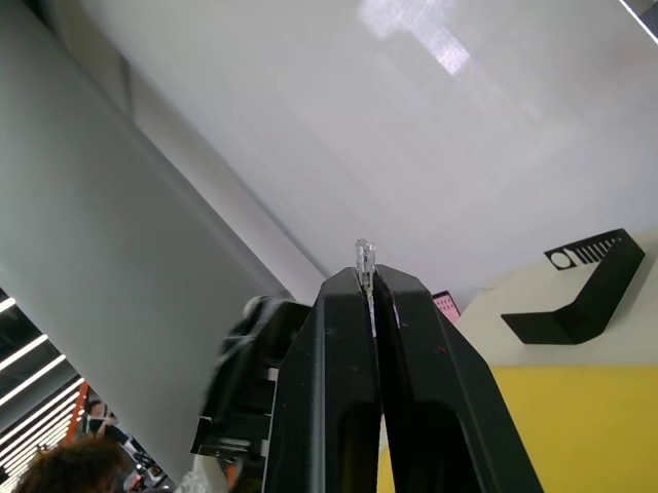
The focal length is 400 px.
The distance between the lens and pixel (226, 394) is 16 centimeters.
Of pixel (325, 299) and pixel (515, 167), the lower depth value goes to pixel (325, 299).
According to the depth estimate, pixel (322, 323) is 7 centimeters from the camera.
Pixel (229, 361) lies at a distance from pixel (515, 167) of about 76 centimeters.
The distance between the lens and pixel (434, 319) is 7 centimeters.
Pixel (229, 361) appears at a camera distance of 17 centimeters.
